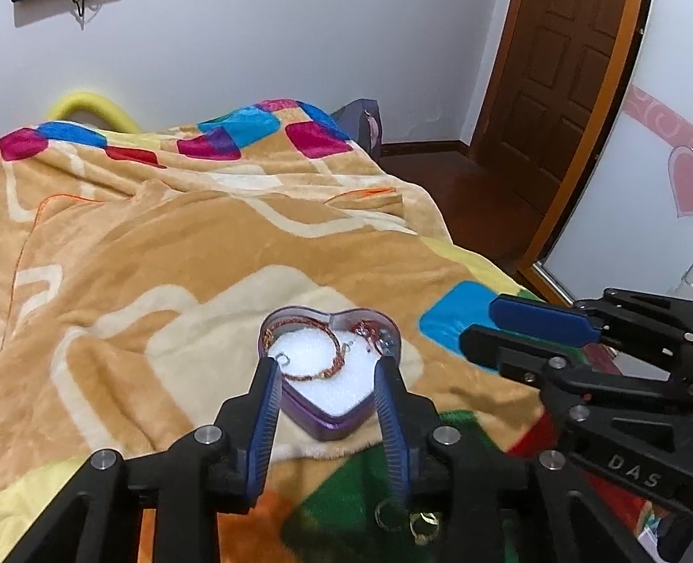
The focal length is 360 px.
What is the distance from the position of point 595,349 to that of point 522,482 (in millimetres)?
351

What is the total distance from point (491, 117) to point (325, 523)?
7.258 ft

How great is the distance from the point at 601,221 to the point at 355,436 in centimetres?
117.0

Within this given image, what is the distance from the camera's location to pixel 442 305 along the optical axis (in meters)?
0.326

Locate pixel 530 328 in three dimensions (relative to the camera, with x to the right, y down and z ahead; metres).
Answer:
(0.092, 0.023, 0.159)

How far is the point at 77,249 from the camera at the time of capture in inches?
12.31

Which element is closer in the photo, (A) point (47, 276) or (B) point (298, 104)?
(A) point (47, 276)

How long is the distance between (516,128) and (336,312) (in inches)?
77.66

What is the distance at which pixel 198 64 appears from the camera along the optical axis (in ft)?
3.499

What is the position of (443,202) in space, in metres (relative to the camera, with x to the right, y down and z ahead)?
(0.473, -0.381, 1.660)

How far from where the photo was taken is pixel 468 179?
1.915 m

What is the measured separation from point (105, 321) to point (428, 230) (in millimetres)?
481

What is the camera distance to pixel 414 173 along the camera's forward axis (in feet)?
5.986

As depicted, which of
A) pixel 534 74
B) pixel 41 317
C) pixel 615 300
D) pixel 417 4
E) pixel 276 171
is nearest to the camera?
pixel 615 300

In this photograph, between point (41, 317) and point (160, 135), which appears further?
point (160, 135)

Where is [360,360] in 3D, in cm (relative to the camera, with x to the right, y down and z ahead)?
(1.0, 5.7, 25.5)

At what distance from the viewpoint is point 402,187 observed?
59.6 cm

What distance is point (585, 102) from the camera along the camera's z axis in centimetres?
129.5

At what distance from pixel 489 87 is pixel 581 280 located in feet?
4.394

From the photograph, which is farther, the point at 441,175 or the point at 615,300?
the point at 441,175

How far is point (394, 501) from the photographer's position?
0.187 meters

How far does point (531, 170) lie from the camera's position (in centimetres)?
173.9

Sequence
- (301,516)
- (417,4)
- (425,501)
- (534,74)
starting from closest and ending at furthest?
(425,501), (301,516), (417,4), (534,74)
